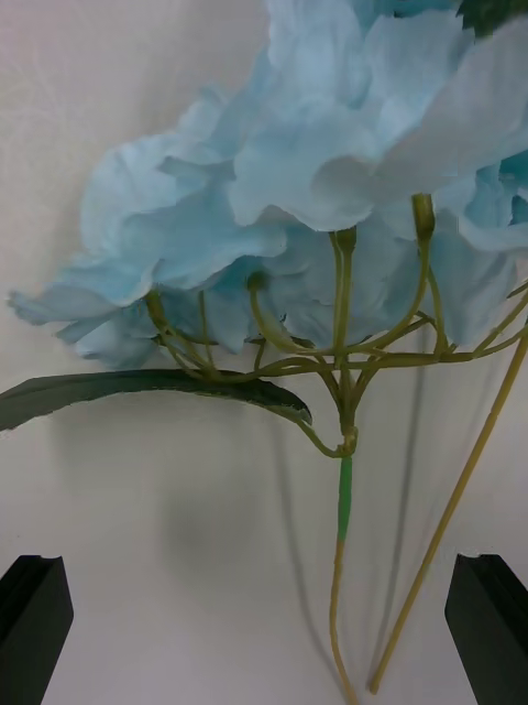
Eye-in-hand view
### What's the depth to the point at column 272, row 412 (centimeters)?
16.3 centimeters

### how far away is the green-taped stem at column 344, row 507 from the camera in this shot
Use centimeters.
17.4 centimeters

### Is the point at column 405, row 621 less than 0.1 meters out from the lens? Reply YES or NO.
NO

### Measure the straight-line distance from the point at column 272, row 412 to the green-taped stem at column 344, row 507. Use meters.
0.051 meters

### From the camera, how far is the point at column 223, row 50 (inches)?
5.4 inches

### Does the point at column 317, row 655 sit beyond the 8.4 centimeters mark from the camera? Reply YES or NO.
YES

